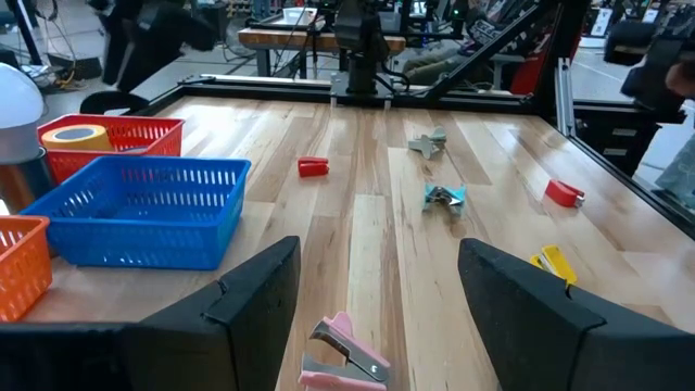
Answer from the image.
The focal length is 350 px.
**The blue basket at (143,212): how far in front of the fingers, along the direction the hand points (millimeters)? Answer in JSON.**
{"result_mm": 246}

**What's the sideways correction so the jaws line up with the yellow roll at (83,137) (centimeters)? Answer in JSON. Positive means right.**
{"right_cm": -32.0}

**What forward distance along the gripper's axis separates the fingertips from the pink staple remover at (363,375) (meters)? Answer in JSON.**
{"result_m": 0.072}

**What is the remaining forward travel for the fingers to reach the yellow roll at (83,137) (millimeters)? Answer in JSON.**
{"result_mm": 305}

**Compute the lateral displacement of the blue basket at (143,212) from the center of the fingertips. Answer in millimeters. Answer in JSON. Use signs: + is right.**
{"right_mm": -229}

